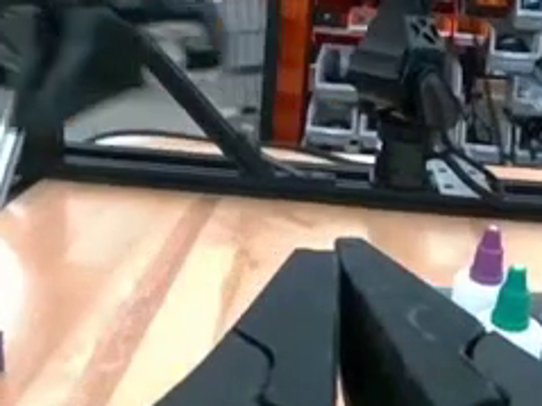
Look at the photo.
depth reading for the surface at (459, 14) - 217 cm
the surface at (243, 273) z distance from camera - 56 cm
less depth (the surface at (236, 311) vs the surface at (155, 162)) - The surface at (236, 311)
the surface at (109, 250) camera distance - 58 cm
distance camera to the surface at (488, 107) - 224 cm
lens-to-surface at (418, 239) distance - 64 cm
